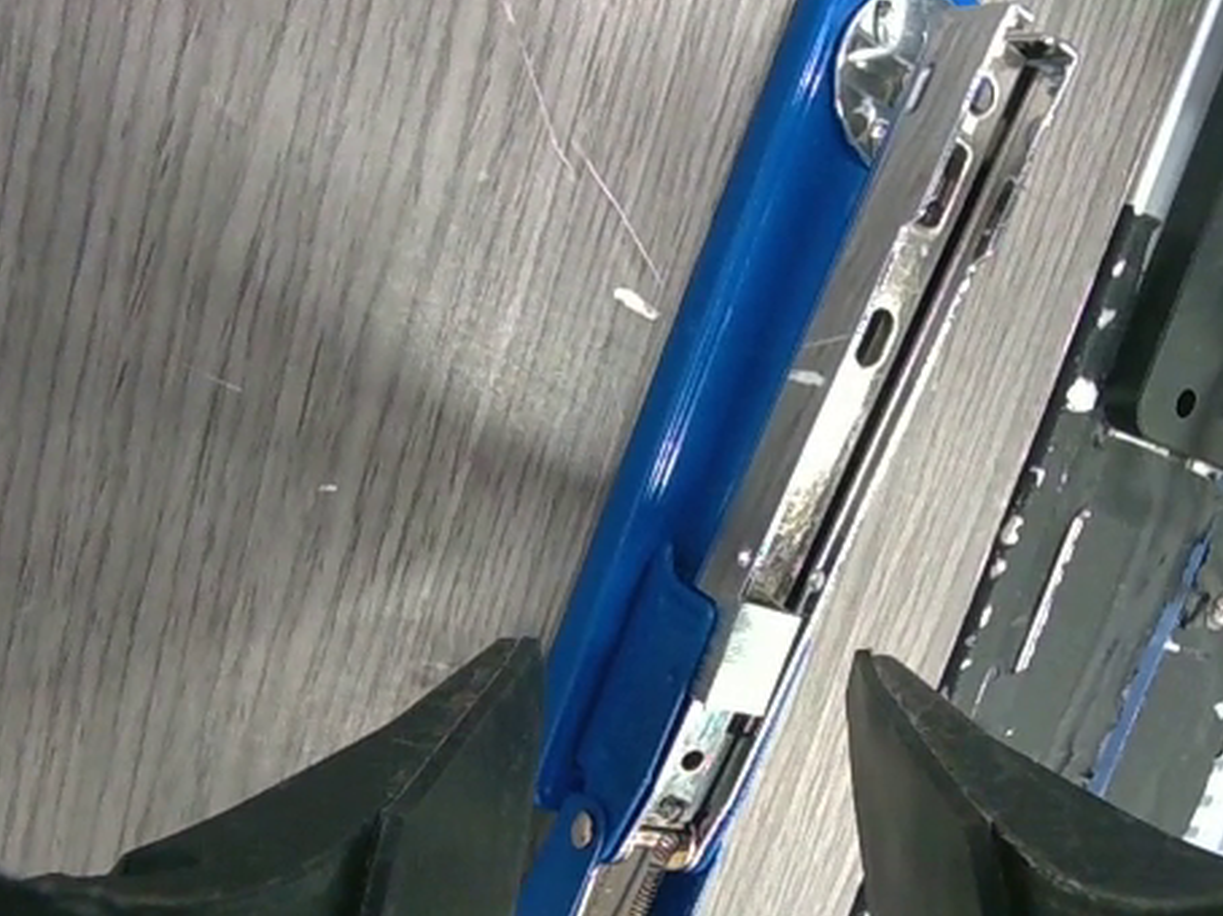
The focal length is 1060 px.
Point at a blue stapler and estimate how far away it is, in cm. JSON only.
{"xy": [906, 106], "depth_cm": 15.4}
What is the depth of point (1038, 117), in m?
0.150
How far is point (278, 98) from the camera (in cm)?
13.3
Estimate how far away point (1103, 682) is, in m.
0.255
